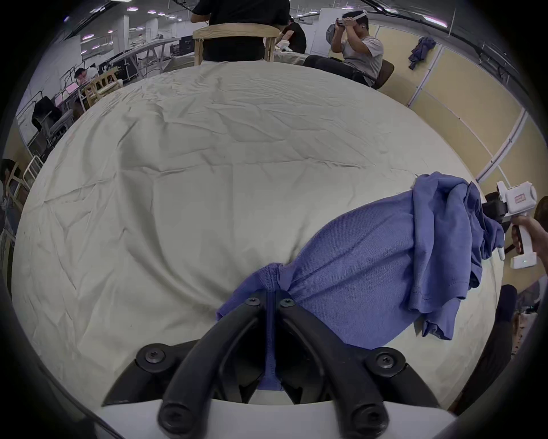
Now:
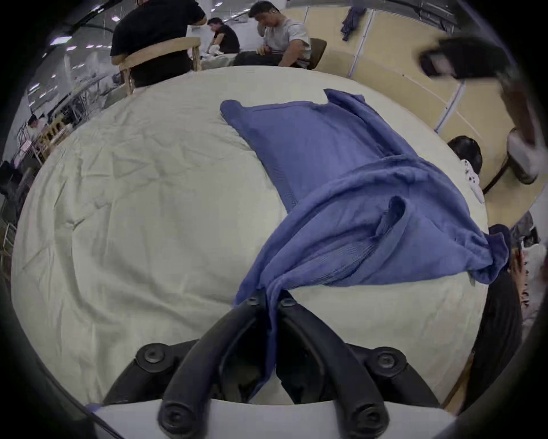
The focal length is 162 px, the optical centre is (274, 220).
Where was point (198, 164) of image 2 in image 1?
[332, 164]
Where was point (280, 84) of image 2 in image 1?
[365, 104]
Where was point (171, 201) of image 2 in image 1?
[316, 190]
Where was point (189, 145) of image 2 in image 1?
[316, 141]
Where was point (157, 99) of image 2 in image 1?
[250, 79]
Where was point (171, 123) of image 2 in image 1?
[284, 110]
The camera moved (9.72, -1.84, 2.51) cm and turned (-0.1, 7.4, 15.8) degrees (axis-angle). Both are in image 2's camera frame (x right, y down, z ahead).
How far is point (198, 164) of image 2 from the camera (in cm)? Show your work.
In image 1: (332, 164)
Lens distortion: too large to triangulate
Depth by eye ≈ 14.3 cm
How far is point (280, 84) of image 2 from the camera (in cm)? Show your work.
In image 1: (365, 104)
Lens distortion: too large to triangulate
Depth by eye ≈ 33.2 cm
